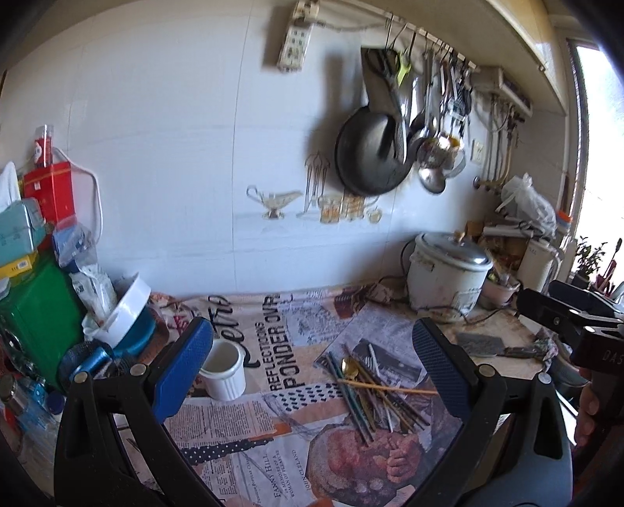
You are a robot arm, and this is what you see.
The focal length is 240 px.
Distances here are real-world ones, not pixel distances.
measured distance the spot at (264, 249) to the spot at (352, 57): 539 millimetres
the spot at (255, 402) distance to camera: 371 millimetres
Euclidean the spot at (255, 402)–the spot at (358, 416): 193 millimetres
